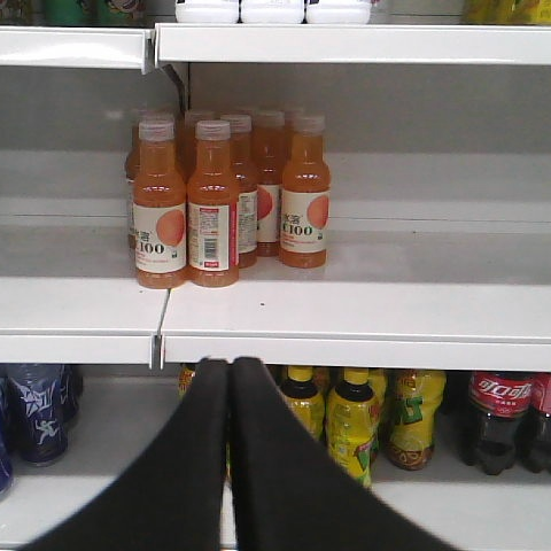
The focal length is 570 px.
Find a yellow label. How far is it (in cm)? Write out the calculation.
Pixel: (350, 427)
Opposite edges: (328, 437), (372, 439)
Span in pixels = √((372 − 328)² + (439 − 437)²) = 44 px
Physical span ≈ 5.5 cm
Distance from the camera = focal length × physical span / span in pixels = 570 × 5.5 / 44 = 71.2 cm
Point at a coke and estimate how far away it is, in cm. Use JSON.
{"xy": [496, 408], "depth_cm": 77.5}
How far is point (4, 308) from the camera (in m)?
0.642
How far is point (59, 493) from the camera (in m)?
0.784
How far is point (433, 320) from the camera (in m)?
0.627
